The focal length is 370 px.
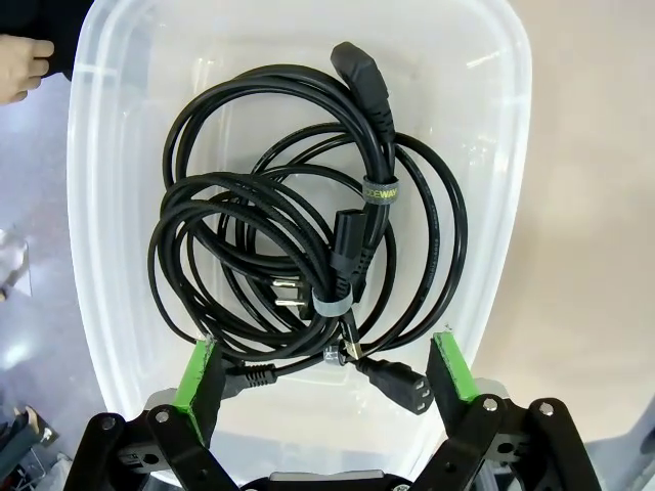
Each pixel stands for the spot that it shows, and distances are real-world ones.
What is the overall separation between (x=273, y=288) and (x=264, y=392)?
13.5cm

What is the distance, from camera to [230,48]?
0.225 metres

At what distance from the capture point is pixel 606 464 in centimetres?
37.4

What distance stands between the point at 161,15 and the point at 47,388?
7.630 feet

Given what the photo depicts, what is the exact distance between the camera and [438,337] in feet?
0.429

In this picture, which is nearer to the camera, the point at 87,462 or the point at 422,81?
the point at 87,462

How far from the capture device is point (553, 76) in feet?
0.728

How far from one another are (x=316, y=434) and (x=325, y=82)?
323 millimetres

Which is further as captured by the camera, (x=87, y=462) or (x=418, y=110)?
(x=418, y=110)

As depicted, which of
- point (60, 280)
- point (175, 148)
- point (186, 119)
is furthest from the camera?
point (60, 280)

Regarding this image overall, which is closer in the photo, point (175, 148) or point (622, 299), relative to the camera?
point (175, 148)

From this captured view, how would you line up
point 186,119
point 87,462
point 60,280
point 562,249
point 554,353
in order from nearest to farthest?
point 87,462
point 186,119
point 562,249
point 554,353
point 60,280

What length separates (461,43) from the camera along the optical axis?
0.726 ft

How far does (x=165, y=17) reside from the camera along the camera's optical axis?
0.161m

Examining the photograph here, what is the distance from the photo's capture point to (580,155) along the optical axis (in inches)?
9.46

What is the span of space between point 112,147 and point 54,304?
1.732 meters

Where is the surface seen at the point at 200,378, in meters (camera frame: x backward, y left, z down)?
(-0.110, 0.041, 0.041)

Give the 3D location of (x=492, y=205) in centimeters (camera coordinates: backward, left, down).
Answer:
(-15.1, -7.3, -2.0)

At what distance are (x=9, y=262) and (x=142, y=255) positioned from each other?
1.848 metres

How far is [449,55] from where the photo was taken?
225mm

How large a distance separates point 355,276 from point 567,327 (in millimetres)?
237

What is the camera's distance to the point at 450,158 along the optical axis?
0.250m

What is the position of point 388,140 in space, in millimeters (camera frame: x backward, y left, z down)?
(-196, -34, -61)
